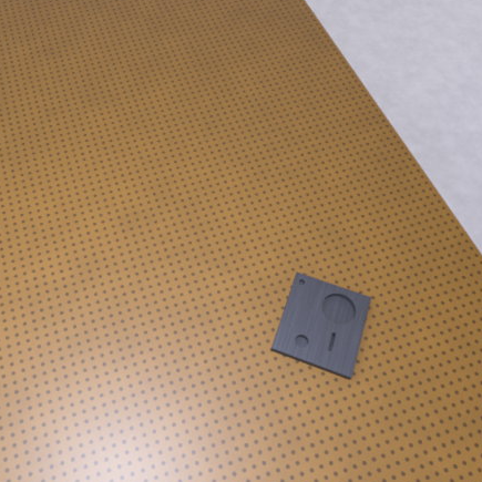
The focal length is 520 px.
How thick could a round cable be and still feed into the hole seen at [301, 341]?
about 0.6 inches

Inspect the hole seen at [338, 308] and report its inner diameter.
about 1.7 inches

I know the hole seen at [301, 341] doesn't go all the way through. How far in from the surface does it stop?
about 0.3 inches

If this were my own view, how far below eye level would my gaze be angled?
about 59 deg

